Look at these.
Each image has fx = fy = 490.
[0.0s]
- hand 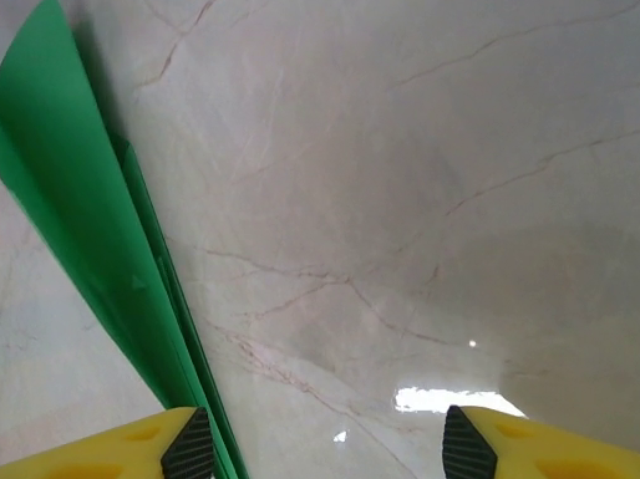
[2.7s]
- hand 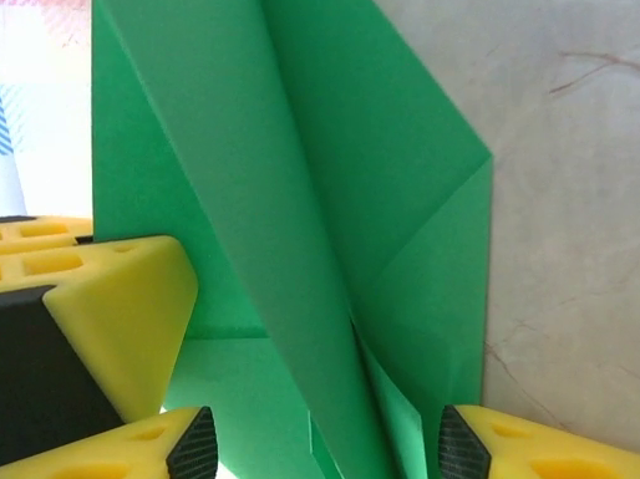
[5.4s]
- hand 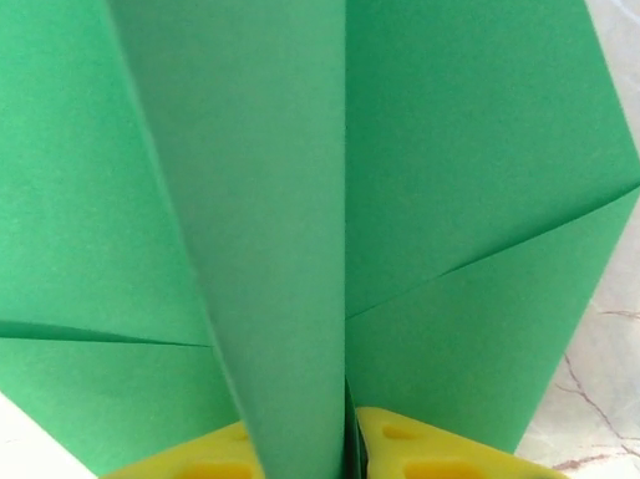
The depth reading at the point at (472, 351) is 7.9 cm.
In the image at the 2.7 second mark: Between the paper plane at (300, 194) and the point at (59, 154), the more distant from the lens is the point at (59, 154).
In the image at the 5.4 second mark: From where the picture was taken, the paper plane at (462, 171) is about 7.3 cm away.
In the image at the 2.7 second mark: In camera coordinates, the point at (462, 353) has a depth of 9.2 cm.
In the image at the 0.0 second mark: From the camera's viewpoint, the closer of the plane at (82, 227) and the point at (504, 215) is the point at (504, 215).
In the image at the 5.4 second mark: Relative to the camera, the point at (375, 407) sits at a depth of 8.5 cm.
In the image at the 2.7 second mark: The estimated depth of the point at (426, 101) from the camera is 8.7 cm.
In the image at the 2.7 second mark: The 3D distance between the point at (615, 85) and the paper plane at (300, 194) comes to 5.8 cm.
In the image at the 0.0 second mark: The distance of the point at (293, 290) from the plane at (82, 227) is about 10.1 cm.
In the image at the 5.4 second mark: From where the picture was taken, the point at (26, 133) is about 7.3 cm away.
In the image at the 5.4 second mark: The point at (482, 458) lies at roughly 6.8 cm from the camera.
